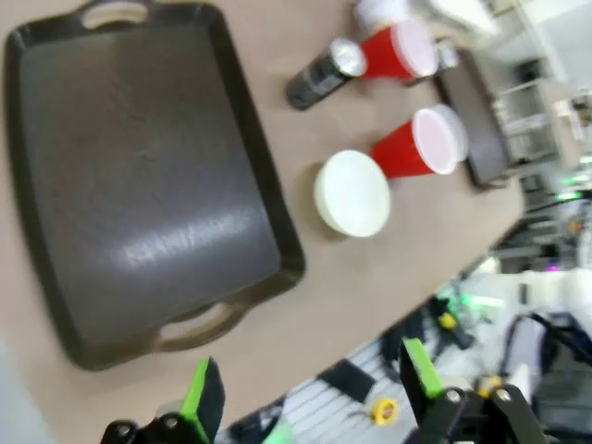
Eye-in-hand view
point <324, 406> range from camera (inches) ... 23
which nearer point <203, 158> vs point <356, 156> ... point <203, 158>
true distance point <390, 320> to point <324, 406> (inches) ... 10
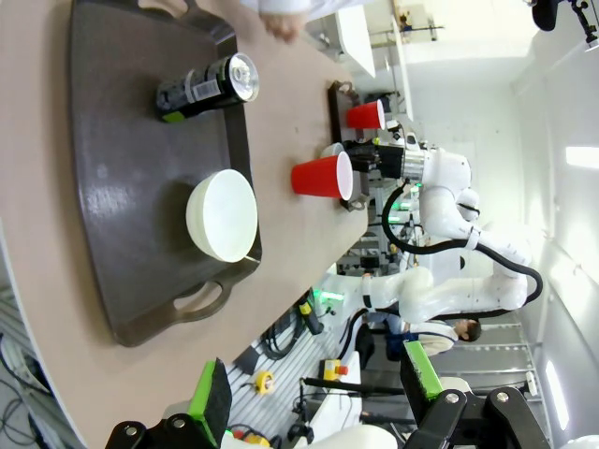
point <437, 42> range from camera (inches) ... 133
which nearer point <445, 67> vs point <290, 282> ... point <290, 282>
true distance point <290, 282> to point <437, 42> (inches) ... 158
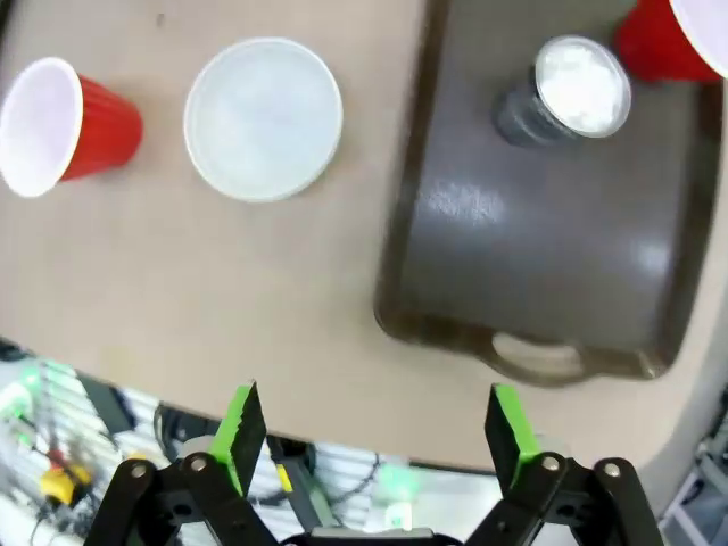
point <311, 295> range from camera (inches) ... 13
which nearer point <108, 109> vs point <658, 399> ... point <108, 109>
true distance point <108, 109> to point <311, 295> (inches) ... 9
